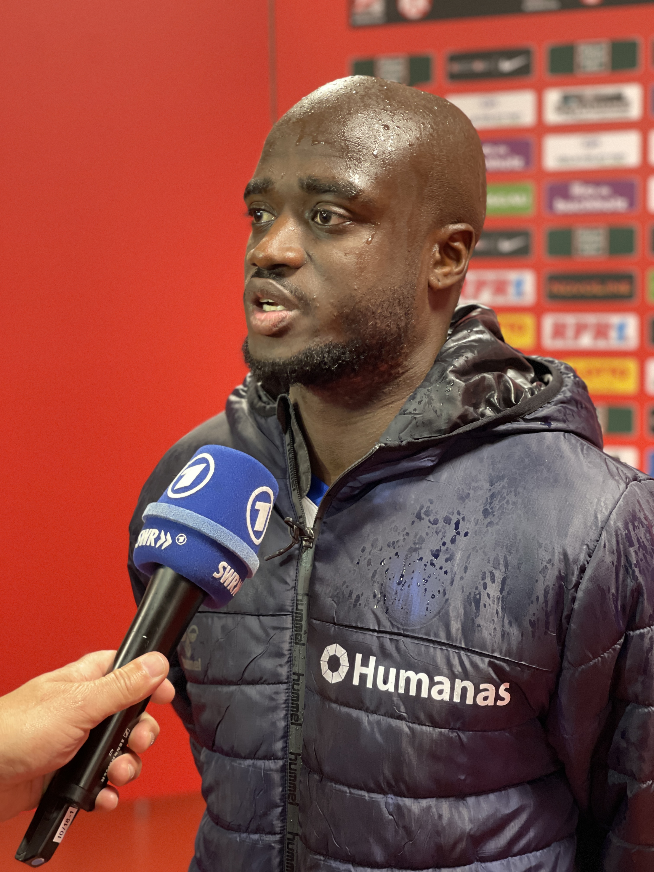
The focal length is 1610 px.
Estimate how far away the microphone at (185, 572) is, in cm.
110.1
